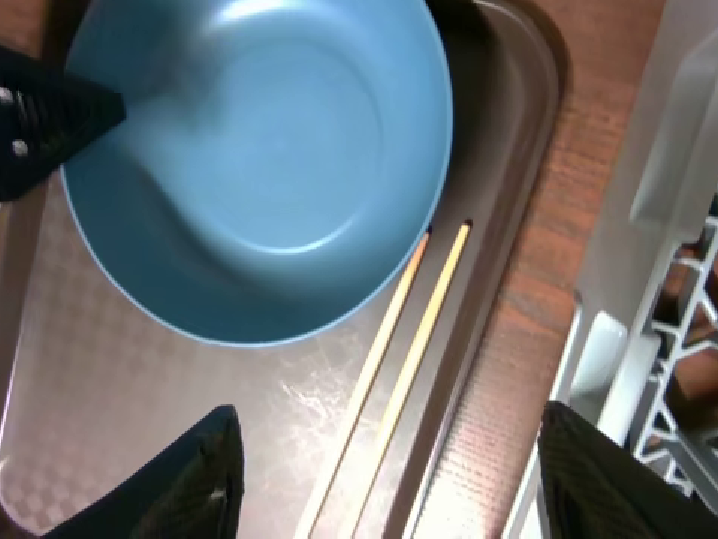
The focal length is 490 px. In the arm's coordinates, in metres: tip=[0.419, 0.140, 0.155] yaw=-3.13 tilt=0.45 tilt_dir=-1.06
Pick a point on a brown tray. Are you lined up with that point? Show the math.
Brown tray: pixel (97, 384)
Where the gripper would land: (468, 325)
Offset right in the image ~ -0.236 m
Offset up in the image ~ -0.049 m
Image right, in the arm's axes = (cos(yaw), sin(yaw)) = (cos(-3.13), sin(-3.13)) = (-1.000, -0.012)
Image up, in the arm's axes = (-sin(yaw), cos(yaw)) = (0.012, -1.000)
Move = offset right * image right + offset up * image up = -0.236 * (-1.000, -0.012) + (-0.049) * (0.012, -1.000) = (0.235, 0.052) m
Goal = tip + move = (0.419, 0.140) + (0.235, 0.052) = (0.654, 0.192) m
Length of the move = sqrt(0.235**2 + 0.052**2) = 0.241 m
Lined up (within 0.02 m)? 0.241 >= 0.02, so no
